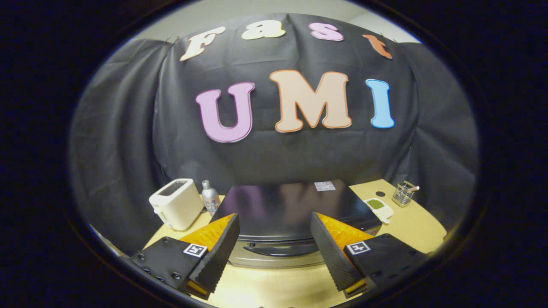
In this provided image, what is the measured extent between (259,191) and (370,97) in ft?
2.320

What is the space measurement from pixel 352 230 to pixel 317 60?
0.724 meters

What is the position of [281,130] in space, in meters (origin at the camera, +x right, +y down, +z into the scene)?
(0.016, -0.144, 0.587)

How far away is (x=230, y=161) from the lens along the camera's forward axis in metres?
0.653

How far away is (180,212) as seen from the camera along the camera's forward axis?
362 millimetres

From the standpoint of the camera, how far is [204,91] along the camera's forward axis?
540mm

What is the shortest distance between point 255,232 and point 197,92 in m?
0.725

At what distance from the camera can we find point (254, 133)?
600mm

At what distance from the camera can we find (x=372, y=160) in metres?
0.623

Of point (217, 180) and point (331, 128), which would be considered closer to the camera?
point (331, 128)

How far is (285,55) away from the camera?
47.2 cm

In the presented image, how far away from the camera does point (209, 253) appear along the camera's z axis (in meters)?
0.061

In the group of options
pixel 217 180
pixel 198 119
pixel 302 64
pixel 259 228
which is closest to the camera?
pixel 259 228

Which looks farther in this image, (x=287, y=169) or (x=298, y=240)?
(x=287, y=169)

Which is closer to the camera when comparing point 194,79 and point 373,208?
point 373,208

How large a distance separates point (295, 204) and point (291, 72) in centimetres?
58.1

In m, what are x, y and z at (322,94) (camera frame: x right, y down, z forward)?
(0.196, -0.327, 0.529)

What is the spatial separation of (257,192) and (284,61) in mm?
627

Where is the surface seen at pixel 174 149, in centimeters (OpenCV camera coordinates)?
(-57.6, -6.6, 63.7)

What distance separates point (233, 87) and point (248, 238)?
63.7 centimetres

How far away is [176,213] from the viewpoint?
341 mm

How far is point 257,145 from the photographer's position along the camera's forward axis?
618 mm

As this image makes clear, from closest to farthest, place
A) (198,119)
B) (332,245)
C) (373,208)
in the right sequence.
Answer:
1. (332,245)
2. (373,208)
3. (198,119)
